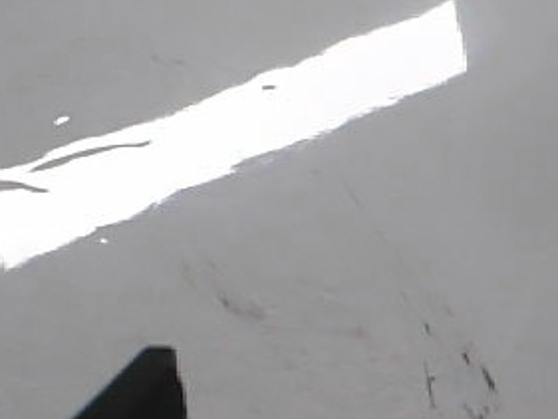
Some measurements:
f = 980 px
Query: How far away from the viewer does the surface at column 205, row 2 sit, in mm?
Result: 269 mm
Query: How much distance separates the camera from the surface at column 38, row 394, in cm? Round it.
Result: 23 cm
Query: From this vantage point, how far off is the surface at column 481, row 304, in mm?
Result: 249 mm
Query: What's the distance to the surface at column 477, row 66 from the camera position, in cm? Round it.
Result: 27 cm
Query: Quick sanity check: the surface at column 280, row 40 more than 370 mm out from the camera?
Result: Nope
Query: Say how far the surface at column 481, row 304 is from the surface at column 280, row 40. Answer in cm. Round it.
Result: 9 cm
